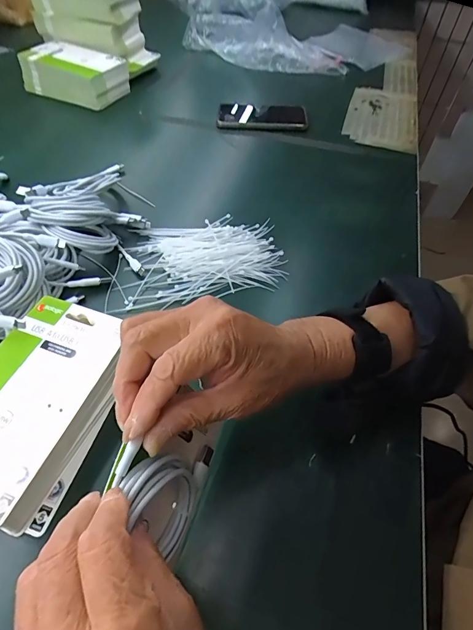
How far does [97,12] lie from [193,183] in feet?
0.990

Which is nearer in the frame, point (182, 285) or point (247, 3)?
point (182, 285)

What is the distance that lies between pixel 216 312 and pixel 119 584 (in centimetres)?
13.8

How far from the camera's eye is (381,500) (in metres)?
0.328

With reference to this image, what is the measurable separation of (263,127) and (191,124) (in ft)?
0.401

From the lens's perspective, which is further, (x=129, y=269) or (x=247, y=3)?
(x=247, y=3)

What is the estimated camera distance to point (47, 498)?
0.966ft

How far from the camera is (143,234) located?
1.581ft

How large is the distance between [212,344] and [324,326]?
11.3 centimetres

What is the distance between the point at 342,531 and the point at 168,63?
1.022 metres

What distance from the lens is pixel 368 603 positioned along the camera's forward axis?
0.306m

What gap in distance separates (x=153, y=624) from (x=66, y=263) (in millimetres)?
351

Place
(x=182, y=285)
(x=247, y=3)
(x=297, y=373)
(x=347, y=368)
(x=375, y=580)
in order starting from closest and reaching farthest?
(x=297, y=373), (x=347, y=368), (x=375, y=580), (x=182, y=285), (x=247, y=3)

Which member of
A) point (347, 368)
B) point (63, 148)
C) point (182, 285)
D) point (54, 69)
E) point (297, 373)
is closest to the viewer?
point (297, 373)

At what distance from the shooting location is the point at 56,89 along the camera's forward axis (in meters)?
0.657

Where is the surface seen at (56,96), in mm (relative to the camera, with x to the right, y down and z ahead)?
(-321, -390, 668)

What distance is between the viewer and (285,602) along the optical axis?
311 millimetres

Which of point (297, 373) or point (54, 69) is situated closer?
point (297, 373)

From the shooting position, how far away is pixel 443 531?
1.214 ft

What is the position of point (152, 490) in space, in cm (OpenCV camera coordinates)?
(-5.0, 10.5, 22.4)

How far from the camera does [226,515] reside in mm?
338

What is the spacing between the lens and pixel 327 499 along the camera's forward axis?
1.111 feet

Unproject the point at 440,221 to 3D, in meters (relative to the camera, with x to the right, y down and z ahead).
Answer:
(0.807, -0.370, 1.479)
